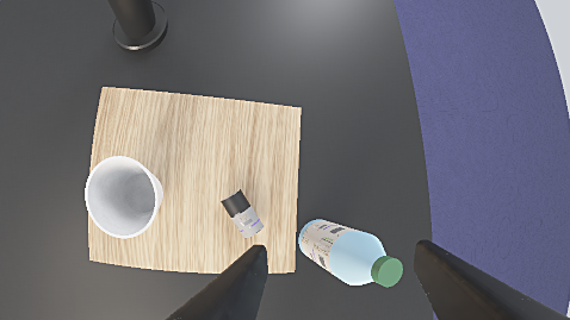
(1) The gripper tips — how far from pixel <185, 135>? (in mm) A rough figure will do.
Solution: Around 322 millimetres to pixel <185, 135>.
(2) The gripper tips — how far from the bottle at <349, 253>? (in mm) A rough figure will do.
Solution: Around 173 millimetres to the bottle at <349, 253>.
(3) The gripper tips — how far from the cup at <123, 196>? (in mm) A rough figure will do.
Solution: Around 335 millimetres to the cup at <123, 196>.
